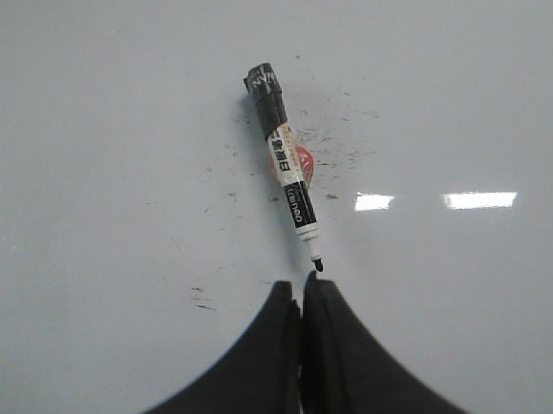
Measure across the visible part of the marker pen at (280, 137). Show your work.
Real span ≈ 12.7 cm
Edge pixels: (256, 67), (320, 253)
Span in the image = √((320 - 256)² + (253 - 67)²) = 197 px
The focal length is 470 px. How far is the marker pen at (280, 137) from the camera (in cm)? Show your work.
Depth = focal length · real span / span in the image = 470 · 12.7 / 197 = 30.3 cm
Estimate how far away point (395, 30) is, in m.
0.326
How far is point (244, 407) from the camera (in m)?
0.064
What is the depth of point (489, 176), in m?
0.320
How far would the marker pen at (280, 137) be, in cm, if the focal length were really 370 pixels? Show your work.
Depth = focal length · real span / span in the image = 370 · 12.7 / 197 = 23.9 cm
